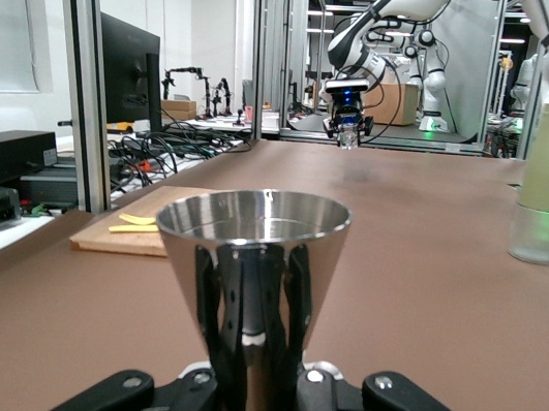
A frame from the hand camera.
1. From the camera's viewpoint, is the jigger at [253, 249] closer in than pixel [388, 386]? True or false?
True.
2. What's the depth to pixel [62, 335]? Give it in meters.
0.384 m or so.
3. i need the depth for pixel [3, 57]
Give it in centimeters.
Estimated at 267.7 cm.
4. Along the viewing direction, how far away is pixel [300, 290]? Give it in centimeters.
8.4 cm, roughly.
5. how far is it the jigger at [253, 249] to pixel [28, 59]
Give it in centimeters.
Close to 346.1 cm.
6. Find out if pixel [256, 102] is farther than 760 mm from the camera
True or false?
True.
